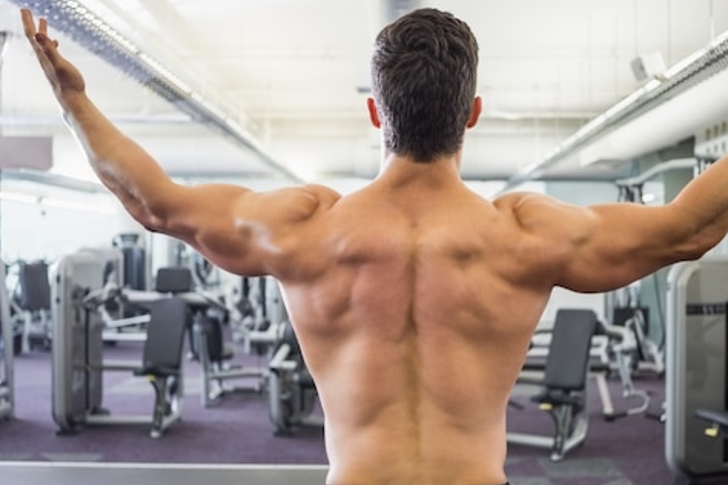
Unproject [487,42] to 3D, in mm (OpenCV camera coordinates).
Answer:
(1087, -1757, 6282)

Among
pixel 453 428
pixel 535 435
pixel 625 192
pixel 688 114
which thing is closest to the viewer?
pixel 453 428

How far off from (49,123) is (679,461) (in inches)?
266

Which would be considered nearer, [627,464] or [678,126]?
[627,464]

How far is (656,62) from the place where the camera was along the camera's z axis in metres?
4.76

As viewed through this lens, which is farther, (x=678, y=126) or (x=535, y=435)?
(x=678, y=126)

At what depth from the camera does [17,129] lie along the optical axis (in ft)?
29.6

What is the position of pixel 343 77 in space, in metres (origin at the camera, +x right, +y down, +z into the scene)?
(-0.21, -1.71, 7.51)

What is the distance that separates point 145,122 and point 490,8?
3.61 metres

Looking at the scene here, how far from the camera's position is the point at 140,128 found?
30.1ft

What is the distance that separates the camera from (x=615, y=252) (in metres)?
0.99

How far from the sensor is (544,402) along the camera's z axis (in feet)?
14.0

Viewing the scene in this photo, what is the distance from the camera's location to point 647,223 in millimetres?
978

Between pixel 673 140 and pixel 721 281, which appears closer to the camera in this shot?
pixel 721 281

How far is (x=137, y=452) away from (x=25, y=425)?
1213mm

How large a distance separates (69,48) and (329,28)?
7.00 ft

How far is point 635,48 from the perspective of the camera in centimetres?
629

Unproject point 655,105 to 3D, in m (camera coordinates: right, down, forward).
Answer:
(2.09, -0.99, 5.07)

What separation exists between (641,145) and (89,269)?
5.47 m

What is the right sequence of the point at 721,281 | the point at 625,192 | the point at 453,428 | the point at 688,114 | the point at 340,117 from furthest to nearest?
the point at 340,117, the point at 625,192, the point at 688,114, the point at 721,281, the point at 453,428

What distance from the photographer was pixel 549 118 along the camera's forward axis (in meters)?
9.31

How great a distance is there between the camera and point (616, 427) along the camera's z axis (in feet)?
16.3

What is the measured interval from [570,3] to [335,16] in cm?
178
